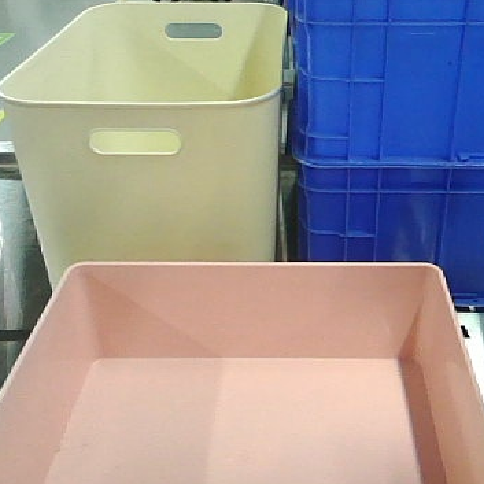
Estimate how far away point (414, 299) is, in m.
0.593
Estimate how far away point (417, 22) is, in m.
0.562
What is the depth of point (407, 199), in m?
0.635
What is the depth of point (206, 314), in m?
0.601
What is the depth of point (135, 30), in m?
0.895
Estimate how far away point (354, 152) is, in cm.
61.4
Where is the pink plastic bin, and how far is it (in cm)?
(258, 385), 58.9 cm
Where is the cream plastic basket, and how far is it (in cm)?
(137, 136), 94.7 cm
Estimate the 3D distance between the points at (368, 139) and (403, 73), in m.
0.069
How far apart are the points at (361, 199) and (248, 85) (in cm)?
34.9
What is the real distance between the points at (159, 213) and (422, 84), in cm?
26.2
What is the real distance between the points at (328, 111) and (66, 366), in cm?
30.6
